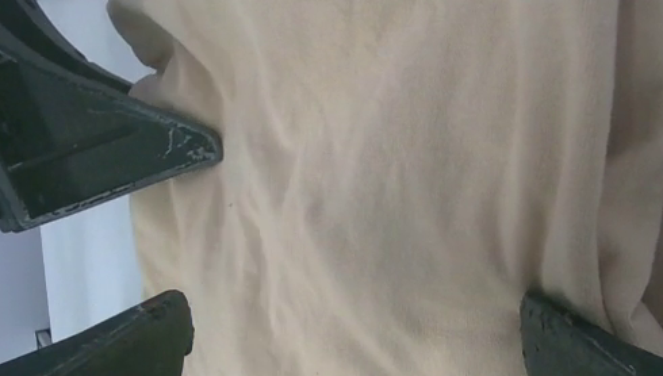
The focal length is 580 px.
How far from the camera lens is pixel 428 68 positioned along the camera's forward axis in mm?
158

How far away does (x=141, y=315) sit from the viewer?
12.6cm

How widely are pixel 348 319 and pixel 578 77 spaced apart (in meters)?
0.105

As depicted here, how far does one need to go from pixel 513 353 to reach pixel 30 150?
0.198 metres

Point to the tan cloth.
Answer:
(413,187)

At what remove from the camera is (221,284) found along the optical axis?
0.247 m

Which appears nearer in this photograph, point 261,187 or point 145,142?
point 261,187

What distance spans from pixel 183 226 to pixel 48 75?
0.081 meters

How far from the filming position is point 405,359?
0.563ft

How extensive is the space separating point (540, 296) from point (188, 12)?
178 millimetres

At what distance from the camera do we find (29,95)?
0.236 metres

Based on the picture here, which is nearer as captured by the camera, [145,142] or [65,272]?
[145,142]

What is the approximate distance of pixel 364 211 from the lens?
17.8 centimetres

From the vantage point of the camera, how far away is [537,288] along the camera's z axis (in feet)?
0.456

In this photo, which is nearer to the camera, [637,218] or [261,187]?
[637,218]

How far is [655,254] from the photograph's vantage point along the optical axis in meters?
0.120

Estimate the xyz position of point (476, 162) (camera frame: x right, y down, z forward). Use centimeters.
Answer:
(3.8, -0.6, 14.9)

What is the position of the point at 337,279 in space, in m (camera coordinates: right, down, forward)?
(0.002, 0.030, 0.188)
